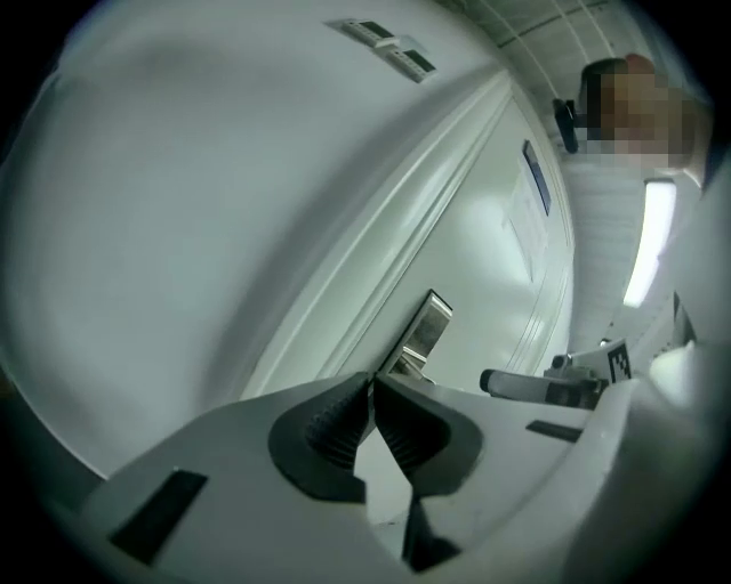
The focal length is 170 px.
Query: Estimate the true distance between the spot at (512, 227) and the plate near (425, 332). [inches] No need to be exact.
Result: 15in
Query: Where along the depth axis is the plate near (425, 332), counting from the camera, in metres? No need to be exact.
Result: 0.26m
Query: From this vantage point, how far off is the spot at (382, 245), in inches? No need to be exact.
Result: 8in
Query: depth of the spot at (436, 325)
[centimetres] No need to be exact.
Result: 27cm
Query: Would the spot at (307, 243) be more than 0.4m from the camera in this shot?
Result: No
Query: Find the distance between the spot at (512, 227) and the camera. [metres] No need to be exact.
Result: 0.35m
